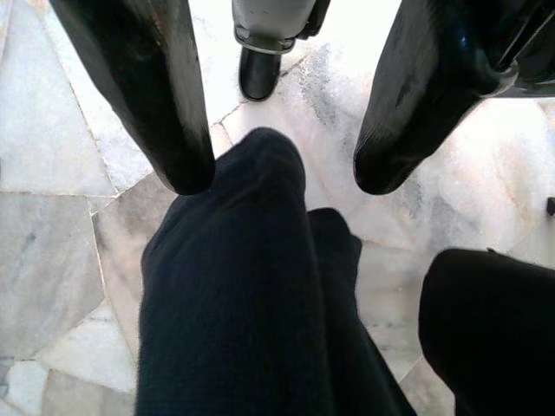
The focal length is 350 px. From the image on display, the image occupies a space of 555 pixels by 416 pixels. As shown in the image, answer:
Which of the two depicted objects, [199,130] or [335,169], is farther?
[335,169]

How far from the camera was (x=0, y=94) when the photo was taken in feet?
1.90

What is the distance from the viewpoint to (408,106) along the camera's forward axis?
6.7 centimetres

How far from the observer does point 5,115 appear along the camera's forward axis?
0.58 metres

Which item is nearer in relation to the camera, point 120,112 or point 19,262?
point 120,112

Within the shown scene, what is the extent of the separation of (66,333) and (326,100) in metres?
0.64

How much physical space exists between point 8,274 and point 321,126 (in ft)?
2.04

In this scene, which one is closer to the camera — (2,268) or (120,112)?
(120,112)

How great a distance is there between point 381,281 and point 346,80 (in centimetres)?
38.4

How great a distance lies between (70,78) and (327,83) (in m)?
0.45

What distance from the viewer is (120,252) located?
0.62 m

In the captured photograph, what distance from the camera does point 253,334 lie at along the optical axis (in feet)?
0.25

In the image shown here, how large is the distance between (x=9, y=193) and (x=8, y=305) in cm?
20.3

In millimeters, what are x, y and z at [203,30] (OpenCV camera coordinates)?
(-131, -319, 596)

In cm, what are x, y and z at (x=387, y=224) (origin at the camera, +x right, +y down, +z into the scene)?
(20.8, 1.9, 65.8)

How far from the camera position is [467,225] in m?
0.67

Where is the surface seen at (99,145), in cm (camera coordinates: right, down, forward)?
(-31.4, -12.1, 60.0)

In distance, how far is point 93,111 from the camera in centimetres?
59.4

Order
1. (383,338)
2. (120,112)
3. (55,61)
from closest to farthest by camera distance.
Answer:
(120,112)
(55,61)
(383,338)

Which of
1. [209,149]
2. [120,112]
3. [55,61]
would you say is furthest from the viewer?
[55,61]

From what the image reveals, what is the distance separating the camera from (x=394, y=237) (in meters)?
0.66

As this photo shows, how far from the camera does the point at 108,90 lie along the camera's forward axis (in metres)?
0.06

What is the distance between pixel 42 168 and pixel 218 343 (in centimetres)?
66.6
